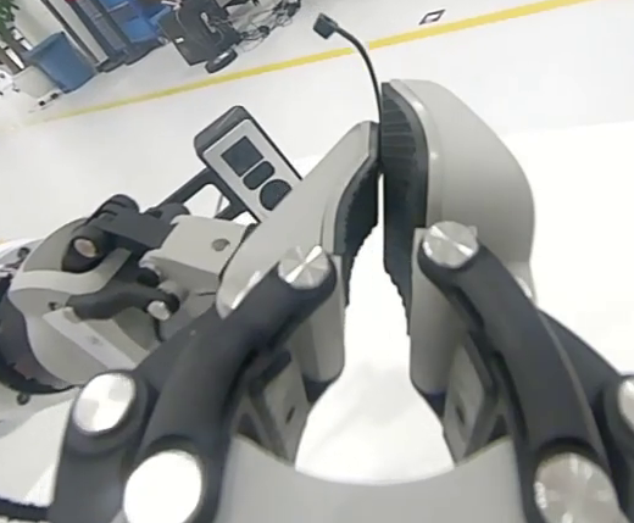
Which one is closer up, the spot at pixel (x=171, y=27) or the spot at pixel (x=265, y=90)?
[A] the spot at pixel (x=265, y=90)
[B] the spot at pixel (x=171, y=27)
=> A
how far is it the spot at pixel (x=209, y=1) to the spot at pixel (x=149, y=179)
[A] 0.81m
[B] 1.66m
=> B
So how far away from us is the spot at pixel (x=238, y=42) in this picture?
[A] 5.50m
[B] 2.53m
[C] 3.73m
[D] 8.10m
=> C
